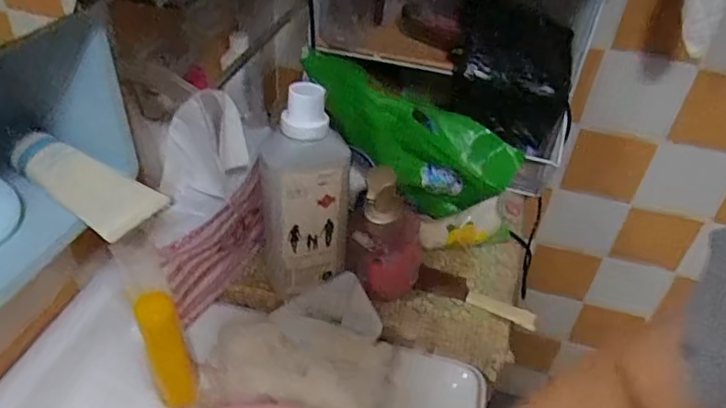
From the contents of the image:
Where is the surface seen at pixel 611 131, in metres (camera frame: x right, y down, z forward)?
(0.512, -0.148, 1.099)

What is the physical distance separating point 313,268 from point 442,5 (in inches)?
20.17

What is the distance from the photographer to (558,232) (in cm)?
125.4

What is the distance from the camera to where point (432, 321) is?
698 mm

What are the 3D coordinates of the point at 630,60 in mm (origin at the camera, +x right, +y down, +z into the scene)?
(484, -260, 962)

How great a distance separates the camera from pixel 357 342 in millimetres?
657

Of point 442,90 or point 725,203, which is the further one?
point 725,203

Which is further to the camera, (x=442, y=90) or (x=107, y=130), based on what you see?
(x=442, y=90)

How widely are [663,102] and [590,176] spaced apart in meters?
0.23

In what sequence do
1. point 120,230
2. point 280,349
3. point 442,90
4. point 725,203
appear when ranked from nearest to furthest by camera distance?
point 120,230
point 280,349
point 442,90
point 725,203

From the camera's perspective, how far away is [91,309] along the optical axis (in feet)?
2.20

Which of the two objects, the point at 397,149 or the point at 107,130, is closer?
the point at 107,130

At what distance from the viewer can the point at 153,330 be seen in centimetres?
57.4

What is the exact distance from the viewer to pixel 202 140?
578 mm

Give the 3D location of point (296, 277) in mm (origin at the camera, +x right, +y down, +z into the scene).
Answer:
(-80, 88, 668)

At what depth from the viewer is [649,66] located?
3.206 feet

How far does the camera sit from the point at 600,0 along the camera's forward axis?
2.543 ft

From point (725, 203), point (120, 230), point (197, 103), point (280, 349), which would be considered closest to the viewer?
point (120, 230)

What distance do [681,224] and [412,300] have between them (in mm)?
775

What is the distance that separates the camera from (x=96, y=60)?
440 mm

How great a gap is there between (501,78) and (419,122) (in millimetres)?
261

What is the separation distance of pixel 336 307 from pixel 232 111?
0.889 ft

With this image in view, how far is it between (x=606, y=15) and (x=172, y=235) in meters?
0.70
